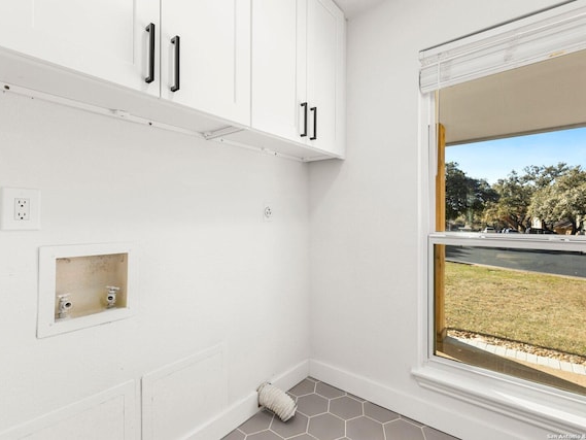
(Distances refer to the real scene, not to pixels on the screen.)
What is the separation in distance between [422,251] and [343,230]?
50 centimetres

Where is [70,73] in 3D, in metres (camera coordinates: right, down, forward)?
(-0.59, -0.39, 0.84)

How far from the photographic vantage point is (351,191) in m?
1.89

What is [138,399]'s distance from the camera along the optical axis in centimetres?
126

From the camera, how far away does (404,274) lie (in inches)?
66.3

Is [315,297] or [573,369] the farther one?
[315,297]

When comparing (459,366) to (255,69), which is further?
(459,366)

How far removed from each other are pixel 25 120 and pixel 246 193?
91 cm

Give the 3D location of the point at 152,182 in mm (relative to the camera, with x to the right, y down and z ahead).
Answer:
(-579, -153, 1301)

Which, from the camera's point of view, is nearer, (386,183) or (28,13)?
(28,13)

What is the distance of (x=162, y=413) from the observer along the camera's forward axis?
132 centimetres

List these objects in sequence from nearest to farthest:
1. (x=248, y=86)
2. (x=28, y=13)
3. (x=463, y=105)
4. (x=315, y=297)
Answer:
1. (x=28, y=13)
2. (x=248, y=86)
3. (x=463, y=105)
4. (x=315, y=297)

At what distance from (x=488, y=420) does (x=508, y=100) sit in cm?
153

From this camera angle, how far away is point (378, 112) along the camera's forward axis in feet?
5.79

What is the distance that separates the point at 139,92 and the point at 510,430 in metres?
2.04

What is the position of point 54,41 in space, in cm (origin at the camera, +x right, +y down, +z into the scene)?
(-59, -44, 79)

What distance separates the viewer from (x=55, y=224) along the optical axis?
41.5 inches

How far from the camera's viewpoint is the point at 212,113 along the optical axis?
115 centimetres

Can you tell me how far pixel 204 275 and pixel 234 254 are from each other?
20cm

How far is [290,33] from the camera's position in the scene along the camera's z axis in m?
1.48

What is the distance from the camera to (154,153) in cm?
131

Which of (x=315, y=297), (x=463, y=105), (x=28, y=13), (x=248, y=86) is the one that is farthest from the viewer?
(x=315, y=297)

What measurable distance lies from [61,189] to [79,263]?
0.92 feet
